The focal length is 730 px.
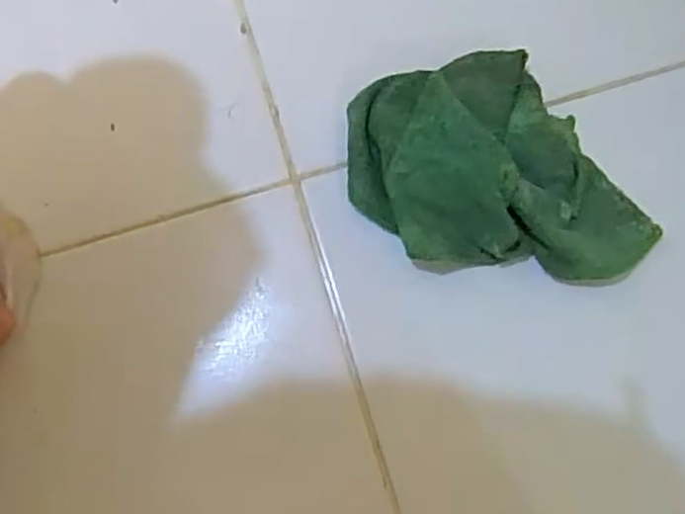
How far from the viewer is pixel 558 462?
0.43 metres

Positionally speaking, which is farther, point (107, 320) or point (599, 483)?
point (107, 320)

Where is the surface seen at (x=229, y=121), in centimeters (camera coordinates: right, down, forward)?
(-7.5, -9.0, 48.7)

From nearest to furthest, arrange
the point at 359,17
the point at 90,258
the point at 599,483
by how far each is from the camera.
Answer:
the point at 599,483 < the point at 90,258 < the point at 359,17

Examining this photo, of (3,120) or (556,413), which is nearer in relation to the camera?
(556,413)

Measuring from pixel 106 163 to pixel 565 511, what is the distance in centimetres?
36.3

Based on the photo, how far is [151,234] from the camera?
48.1 centimetres

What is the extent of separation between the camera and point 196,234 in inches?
19.05

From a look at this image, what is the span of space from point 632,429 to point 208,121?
327mm

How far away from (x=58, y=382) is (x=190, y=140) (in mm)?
183

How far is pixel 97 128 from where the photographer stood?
0.49 meters

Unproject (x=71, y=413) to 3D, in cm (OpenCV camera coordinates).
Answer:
(-18.1, 10.5, 48.8)

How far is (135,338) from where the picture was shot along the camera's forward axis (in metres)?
0.50

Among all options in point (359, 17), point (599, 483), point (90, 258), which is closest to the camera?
point (599, 483)

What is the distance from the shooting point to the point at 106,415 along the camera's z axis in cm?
49.5

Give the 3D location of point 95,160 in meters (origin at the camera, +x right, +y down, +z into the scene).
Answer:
(-0.165, -0.064, 0.487)

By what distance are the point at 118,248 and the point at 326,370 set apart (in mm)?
162

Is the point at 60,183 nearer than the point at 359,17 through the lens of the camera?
Yes

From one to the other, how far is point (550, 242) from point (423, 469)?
6.16 inches

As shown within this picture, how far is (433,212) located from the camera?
0.44 metres

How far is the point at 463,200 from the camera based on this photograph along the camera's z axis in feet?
1.41

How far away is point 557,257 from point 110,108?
12.04 inches

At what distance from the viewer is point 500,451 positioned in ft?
1.45
